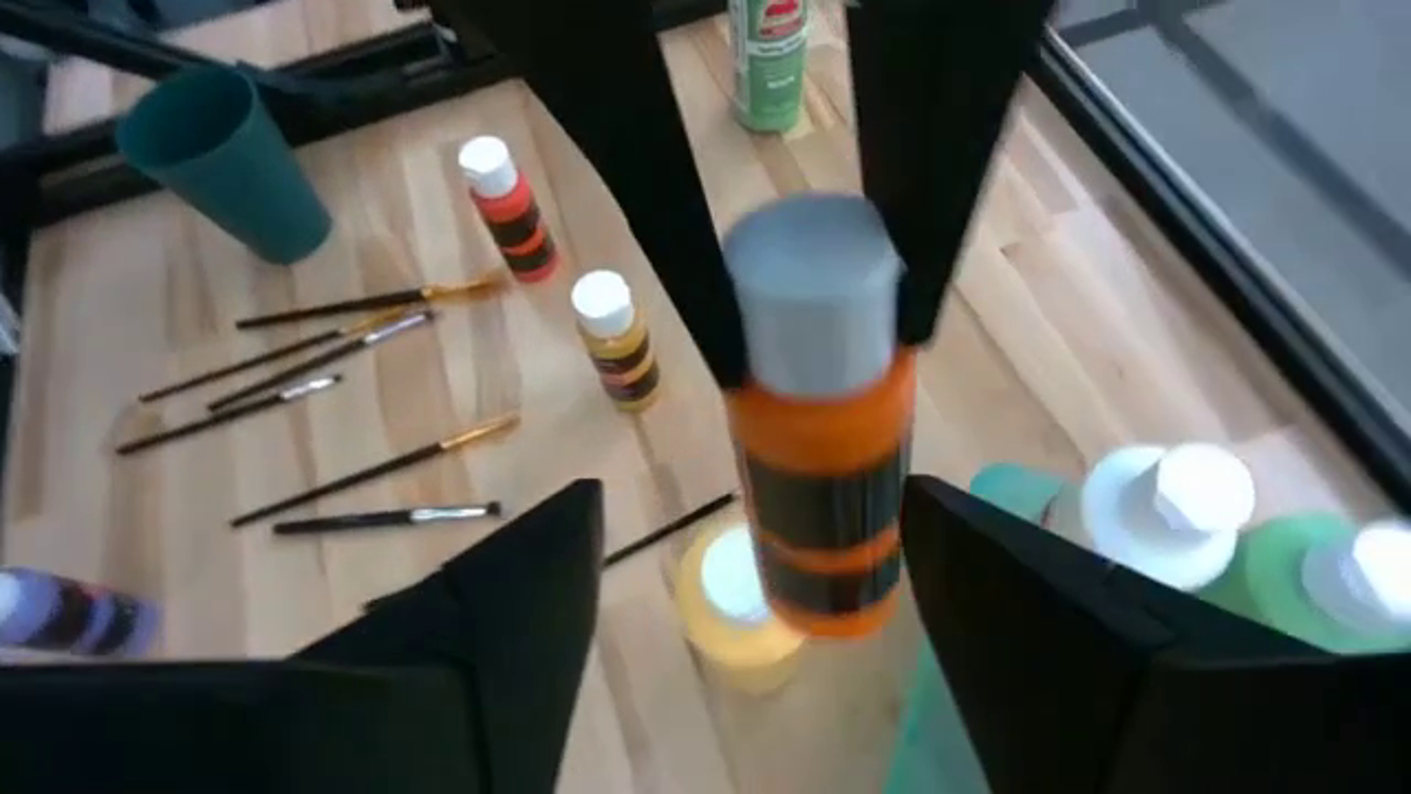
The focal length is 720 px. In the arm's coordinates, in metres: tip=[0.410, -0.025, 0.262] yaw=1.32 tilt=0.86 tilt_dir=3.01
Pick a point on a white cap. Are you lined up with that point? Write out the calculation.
White cap: pixel (810, 254)
Going straight down, the gripper lands at: (784, 591)
Gap right in the picture ≈ 0.008 m
Gap up in the picture ≈ 0.032 m
Picture right, in the arm's axes = (cos(yaw), sin(yaw)) = (cos(1.32), sin(1.32)) = (0.248, 0.969)
Picture up, in the arm's axes = (-sin(yaw), cos(yaw)) = (-0.969, 0.248)
Move = gap right · picture right + gap up · picture up = 0.008 · (0.248, 0.969) + 0.032 · (-0.969, 0.248) = (-0.029, 0.016) m
Target = tip + move = (0.410, -0.025) + (-0.029, 0.016) = (0.381, -0.009) m
Length of the move = √((-0.029)² + 0.016²) = 0.033 m
Lined up (within 0.02 m)? 0.033 ≥ 0.02, so no
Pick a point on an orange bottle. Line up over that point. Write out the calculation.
Orange bottle: pixel (821, 411)
Going straight down, the gripper lands at: (784, 591)
Gap right in the picture ≈ 0.009 m
Gap up in the picture ≈ 0.017 m
Picture right, in the arm's axes = (cos(yaw), sin(yaw)) = (cos(1.32), sin(1.32)) = (0.248, 0.969)
Picture up, in the arm's axes = (-sin(yaw), cos(yaw)) = (-0.969, 0.248)
Move = gap right · picture right + gap up · picture up = 0.009 · (0.248, 0.969) + 0.017 · (-0.969, 0.248) = (-0.014, 0.013) m
Target = tip + move = (0.410, -0.025) + (-0.014, 0.013) = (0.396, -0.012) m
Length of the move = √((-0.014)² + 0.013²) = 0.019 m
Lined up before moving (within 0.02 m)? 0.019 < 0.02, so yes
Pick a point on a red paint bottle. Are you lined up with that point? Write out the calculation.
Red paint bottle: pixel (501, 190)
Going straight down, the gripper lands at: (784, 591)
Gap right in the picture ≈ -0.148 m
Gap up in the picture ≈ 0.253 m
Picture right, in the arm's axes = (cos(yaw), sin(yaw)) = (cos(1.32), sin(1.32)) = (0.248, 0.969)
Picture up, in the arm's axes = (-sin(yaw), cos(yaw)) = (-0.969, 0.248)
Move = gap right · picture right + gap up · picture up = -0.148 · (0.248, 0.969) + 0.253 · (-0.969, 0.248) = (-0.282, -0.081) m
Target = tip + move = (0.410, -0.025) + (-0.282, -0.081) = (0.128, -0.106) m
Length of the move = √((-0.282)² + (-0.081)²) = 0.293 m
Lined up (within 0.02 m)? 0.293 ≥ 0.02, so no
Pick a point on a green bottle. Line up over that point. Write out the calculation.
Green bottle: pixel (772, 111)
Going straight down, the gripper lands at: (784, 591)
Gap right in the picture ≈ 0.003 m
Gap up in the picture ≈ 0.370 m
Picture right, in the arm's axes = (cos(yaw), sin(yaw)) = (cos(1.32), sin(1.32)) = (0.248, 0.969)
Picture up, in the arm's axes = (-sin(yaw), cos(yaw)) = (-0.969, 0.248)
Move = gap right · picture right + gap up · picture up = 0.003 · (0.248, 0.969) + 0.370 · (-0.969, 0.248) = (-0.358, 0.095) m
Target = tip + move = (0.410, -0.025) + (-0.358, 0.095) = (0.052, 0.070) m
Length of the move = √((-0.358)² + 0.095²) = 0.370 m
Lined up before moving (within 0.02 m)? 0.370 ≥ 0.02, so no
